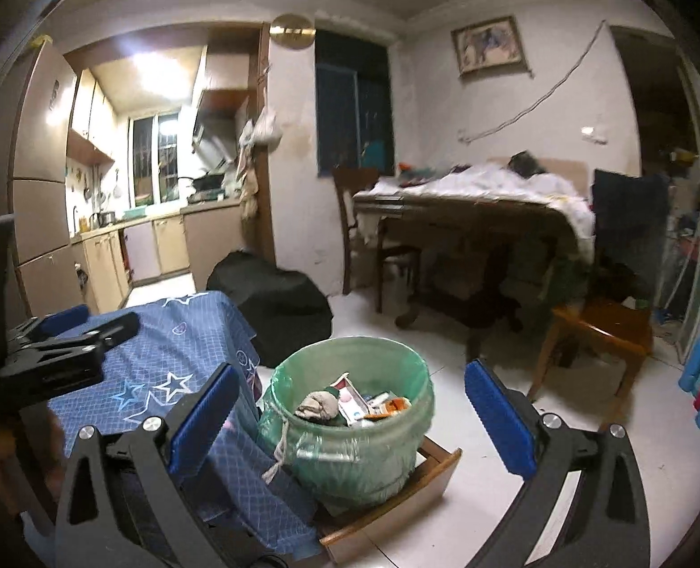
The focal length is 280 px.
Of the spot at (481, 496) and the trash near (351, 403), is the latter farther from the camera?
=> No
Range to the green-lined bin near (386, 352), in metres?
=> 0.49
Please report the distance between the lens and the spot at (165, 261). [metres]
=> 2.73
What depth would a depth sensor at the camera report for the spot at (370, 103), in metres?
=> 1.91
how far between the trash near (351, 403) and the spot at (304, 237)
[metres]
=> 1.49
Is it more than 4 metres from the camera to the spot at (304, 237)?
=> No
